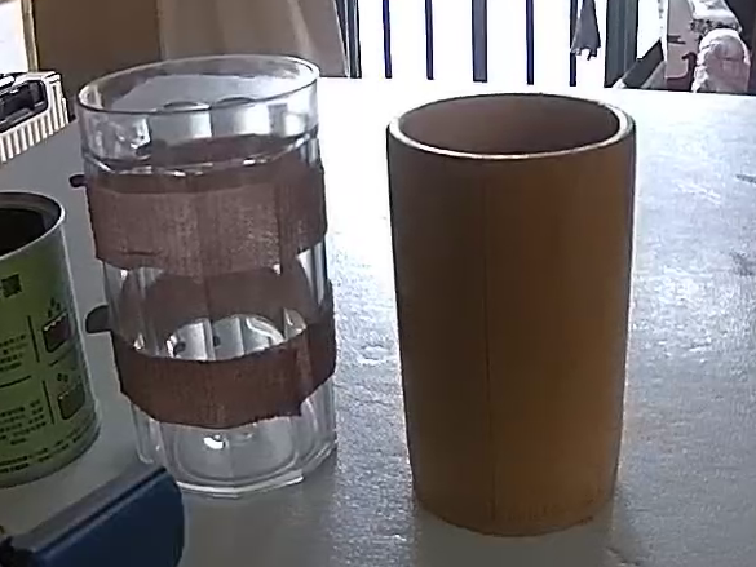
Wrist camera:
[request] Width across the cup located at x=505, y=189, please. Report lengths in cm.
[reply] The width across the cup located at x=505, y=189 works out to 6.4 centimeters.
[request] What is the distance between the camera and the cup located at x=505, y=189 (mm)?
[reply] The camera sees the cup located at x=505, y=189 at a depth of 240 millimeters.
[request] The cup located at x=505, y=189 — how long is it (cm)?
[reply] The estimated length of the cup located at x=505, y=189 is 13.2 centimeters.
